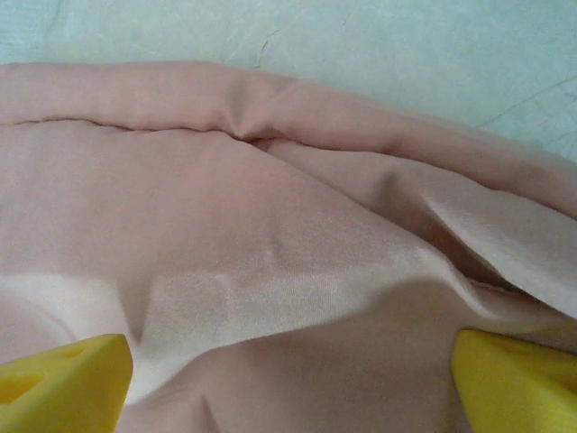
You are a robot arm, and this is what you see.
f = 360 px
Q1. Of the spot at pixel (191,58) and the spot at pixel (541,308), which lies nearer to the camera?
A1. the spot at pixel (541,308)

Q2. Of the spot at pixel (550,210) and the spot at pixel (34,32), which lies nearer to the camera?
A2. the spot at pixel (550,210)

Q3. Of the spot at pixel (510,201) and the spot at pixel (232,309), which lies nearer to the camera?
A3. the spot at pixel (510,201)

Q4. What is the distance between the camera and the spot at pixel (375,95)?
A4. 3.9 in

